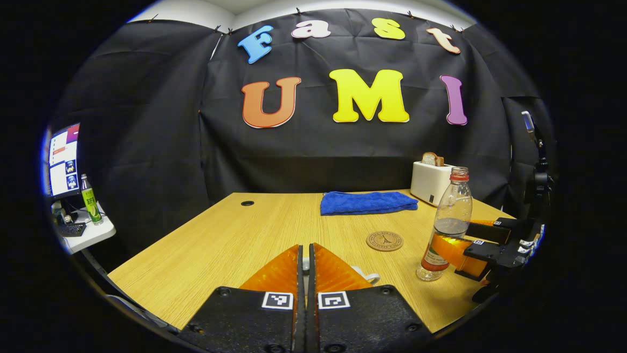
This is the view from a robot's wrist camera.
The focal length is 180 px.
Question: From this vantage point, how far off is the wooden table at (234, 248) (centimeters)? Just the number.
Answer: 29.9

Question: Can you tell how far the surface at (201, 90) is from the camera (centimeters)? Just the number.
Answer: 66.4

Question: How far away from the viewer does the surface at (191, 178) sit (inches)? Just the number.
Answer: 25.8

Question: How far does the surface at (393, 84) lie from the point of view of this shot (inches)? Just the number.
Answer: 22.3

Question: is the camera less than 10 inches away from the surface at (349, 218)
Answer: No

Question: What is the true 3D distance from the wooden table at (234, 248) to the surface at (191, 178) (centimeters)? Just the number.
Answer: 56.6

